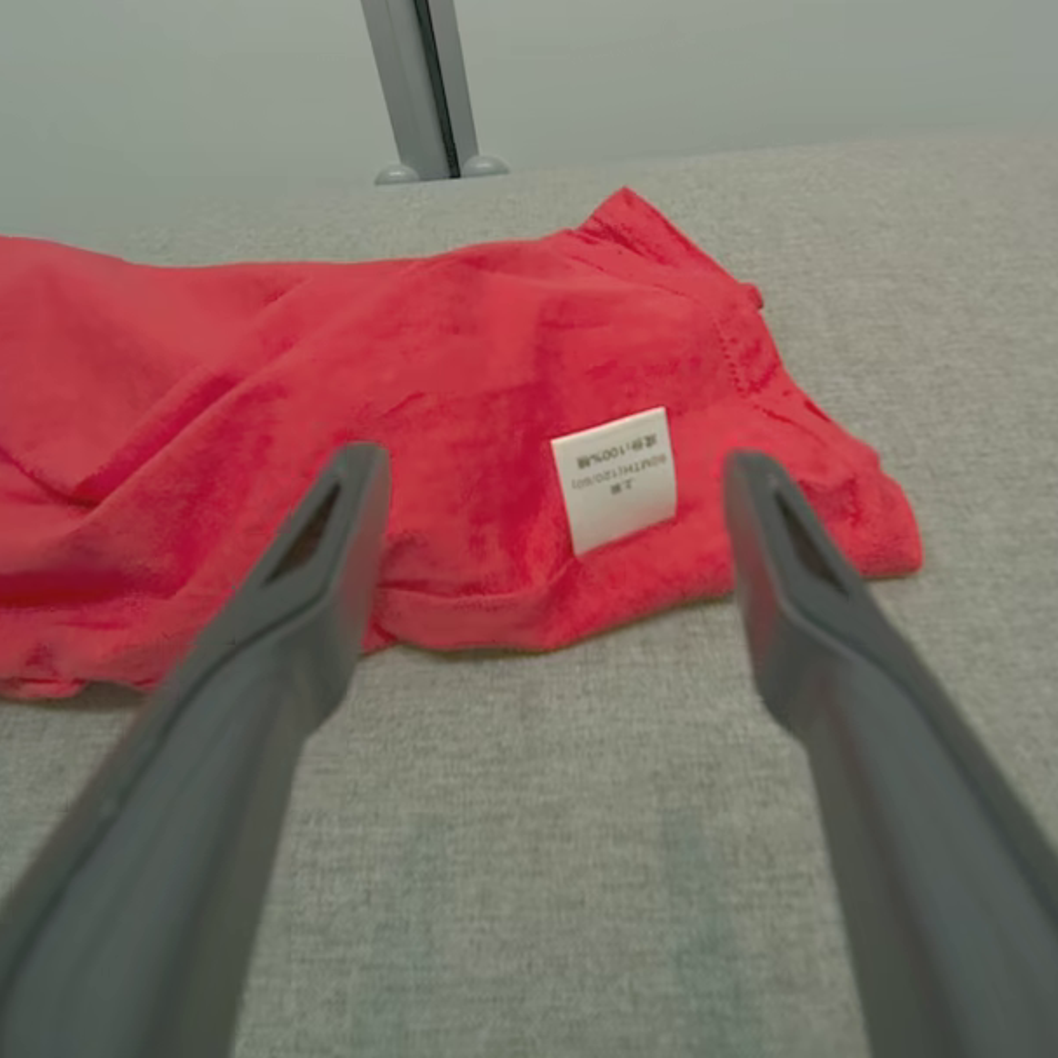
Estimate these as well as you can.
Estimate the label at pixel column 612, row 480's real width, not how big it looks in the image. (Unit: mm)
26
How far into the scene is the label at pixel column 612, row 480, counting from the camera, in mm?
183
